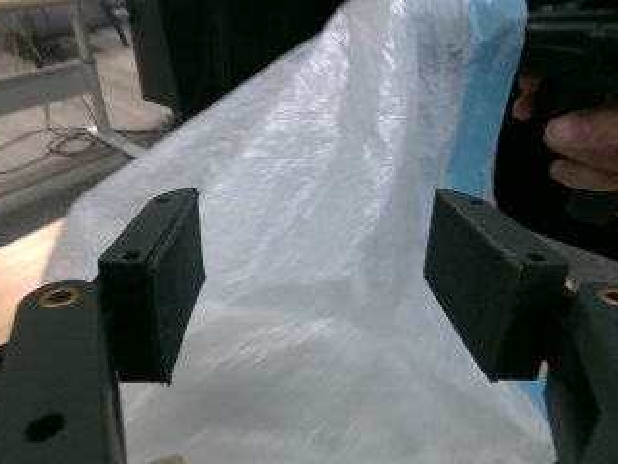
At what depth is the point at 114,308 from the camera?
3.08 inches

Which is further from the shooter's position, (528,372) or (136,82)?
(136,82)

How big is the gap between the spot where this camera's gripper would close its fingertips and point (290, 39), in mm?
1591

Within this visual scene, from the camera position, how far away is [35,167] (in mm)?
1817

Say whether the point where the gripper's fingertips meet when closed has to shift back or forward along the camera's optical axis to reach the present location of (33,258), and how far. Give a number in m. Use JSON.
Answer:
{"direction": "forward", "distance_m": 0.398}

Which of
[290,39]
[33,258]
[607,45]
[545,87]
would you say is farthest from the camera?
[290,39]

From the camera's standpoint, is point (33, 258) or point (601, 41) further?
point (33, 258)

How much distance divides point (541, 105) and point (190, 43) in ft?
5.583

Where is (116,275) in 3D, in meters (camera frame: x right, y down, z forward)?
(-0.036, 0.008, 0.077)

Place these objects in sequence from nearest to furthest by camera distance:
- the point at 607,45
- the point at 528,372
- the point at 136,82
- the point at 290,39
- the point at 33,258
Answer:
the point at 528,372
the point at 607,45
the point at 33,258
the point at 290,39
the point at 136,82

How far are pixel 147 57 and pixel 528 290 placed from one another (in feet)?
7.177

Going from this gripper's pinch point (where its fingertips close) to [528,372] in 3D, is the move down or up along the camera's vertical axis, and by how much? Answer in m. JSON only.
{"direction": "down", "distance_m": 0.033}

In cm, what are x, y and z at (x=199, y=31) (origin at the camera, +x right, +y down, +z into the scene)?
(-43.0, -78.7, 162.5)

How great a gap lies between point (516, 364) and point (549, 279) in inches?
0.77

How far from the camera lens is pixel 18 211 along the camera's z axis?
157.7 centimetres

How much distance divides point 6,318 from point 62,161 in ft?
5.581

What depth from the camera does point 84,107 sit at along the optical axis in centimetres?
230.8

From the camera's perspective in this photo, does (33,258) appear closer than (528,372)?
No

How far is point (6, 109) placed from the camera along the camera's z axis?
163.3cm

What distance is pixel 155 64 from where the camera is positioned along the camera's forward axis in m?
1.898

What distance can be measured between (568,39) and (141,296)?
19.6cm

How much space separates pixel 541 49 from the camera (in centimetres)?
18.5

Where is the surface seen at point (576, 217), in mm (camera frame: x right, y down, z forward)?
(155, -8, 248)

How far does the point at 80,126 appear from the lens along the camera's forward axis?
2135mm

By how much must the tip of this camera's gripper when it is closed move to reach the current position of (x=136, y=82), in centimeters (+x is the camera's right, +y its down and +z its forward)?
(-112.8, -97.3, 257.1)

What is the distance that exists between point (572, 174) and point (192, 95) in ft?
6.009

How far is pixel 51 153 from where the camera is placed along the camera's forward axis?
191.1 cm
